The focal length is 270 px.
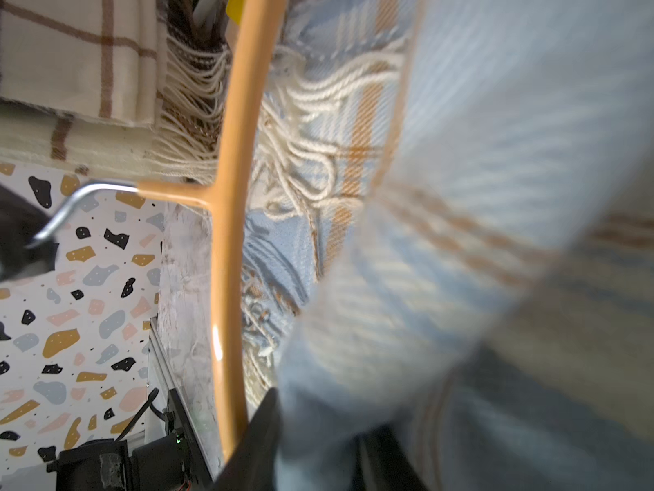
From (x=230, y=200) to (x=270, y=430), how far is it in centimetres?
5.6

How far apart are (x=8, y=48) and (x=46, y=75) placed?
0.026m

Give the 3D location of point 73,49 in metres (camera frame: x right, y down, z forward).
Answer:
(-0.211, -0.152, 0.220)

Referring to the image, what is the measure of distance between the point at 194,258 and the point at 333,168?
311 millimetres

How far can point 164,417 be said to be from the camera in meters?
0.431

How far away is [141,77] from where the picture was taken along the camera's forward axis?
0.798 feet

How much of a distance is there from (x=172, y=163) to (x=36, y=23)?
0.430 feet

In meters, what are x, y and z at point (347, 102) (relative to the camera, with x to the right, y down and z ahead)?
(0.010, -0.068, 0.141)

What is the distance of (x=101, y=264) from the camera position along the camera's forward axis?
1.721 feet

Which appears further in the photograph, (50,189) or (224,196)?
(50,189)

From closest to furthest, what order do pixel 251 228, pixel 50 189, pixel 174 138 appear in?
pixel 251 228
pixel 174 138
pixel 50 189

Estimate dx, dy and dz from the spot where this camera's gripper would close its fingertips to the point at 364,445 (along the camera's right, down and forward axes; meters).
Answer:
(0.012, -0.003, -0.025)

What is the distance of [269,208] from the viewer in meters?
0.200

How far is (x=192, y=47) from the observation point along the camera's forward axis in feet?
1.036

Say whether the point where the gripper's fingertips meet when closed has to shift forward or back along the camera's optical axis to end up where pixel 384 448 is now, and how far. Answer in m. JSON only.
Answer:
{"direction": "back", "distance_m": 0.029}

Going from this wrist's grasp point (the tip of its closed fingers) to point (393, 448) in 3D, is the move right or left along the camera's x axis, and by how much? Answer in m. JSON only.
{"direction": "right", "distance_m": 0.019}

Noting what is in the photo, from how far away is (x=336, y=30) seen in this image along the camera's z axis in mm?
146

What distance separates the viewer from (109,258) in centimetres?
53.1

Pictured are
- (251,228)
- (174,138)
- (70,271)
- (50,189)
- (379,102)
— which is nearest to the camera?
(379,102)

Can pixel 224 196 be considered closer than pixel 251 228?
Yes

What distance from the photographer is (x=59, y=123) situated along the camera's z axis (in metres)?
0.212

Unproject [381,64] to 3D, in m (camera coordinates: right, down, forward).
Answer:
(0.024, -0.077, 0.125)

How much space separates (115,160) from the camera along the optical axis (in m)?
0.241

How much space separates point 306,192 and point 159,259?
1.824 feet

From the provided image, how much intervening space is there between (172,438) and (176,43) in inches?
18.38

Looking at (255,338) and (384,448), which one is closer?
(384,448)

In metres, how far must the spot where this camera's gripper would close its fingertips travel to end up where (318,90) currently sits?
0.146
